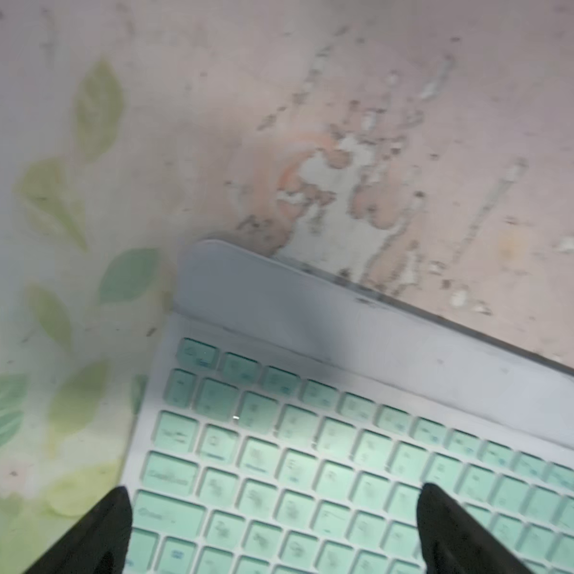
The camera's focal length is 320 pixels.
How far ahead of the fingertips is the green keypad near (260,407), measured along the gripper's pointing direction?
Options: 6.0 cm | 3.7 cm
3.7 cm
How far should you strafe to line up with the green keypad near (260,407)?
left: 0.7 cm
